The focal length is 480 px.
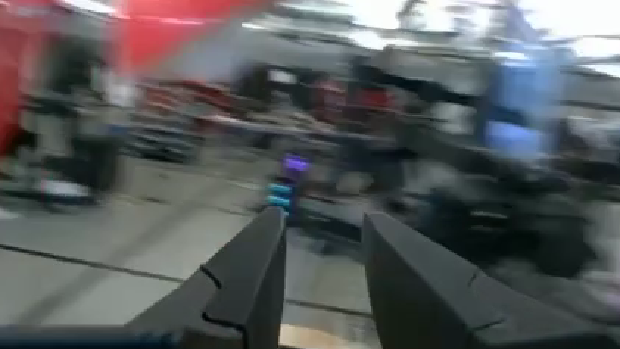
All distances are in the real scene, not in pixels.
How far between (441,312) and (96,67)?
170.38 inches

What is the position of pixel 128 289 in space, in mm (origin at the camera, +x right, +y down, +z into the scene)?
(-1032, 651, 2685)

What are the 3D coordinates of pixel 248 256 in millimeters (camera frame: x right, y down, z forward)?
(-10, 14, 80)

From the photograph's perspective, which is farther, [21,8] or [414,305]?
[21,8]

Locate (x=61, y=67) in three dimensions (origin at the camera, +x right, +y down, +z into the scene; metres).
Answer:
(-2.035, -0.876, 3.718)

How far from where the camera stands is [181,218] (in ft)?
13.200

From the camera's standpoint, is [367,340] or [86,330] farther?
[367,340]

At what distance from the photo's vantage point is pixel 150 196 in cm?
448.7

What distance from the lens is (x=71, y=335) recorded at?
35 mm

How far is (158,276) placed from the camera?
2912 millimetres

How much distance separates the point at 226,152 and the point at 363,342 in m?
5.055

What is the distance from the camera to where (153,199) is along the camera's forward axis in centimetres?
440.1

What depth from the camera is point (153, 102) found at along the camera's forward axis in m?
5.466

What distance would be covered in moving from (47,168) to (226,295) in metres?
4.316

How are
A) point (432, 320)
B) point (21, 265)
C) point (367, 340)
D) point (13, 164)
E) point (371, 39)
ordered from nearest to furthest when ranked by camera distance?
point (432, 320) → point (367, 340) → point (21, 265) → point (13, 164) → point (371, 39)

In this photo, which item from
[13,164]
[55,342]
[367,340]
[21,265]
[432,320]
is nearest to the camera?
[55,342]

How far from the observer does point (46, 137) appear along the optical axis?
375.6 centimetres

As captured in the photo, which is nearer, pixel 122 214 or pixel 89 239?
pixel 89 239

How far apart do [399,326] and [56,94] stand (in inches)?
167.50

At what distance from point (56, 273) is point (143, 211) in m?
1.323

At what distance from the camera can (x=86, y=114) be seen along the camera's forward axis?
3.922m

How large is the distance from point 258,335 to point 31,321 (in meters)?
2.616

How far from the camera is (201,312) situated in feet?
0.203
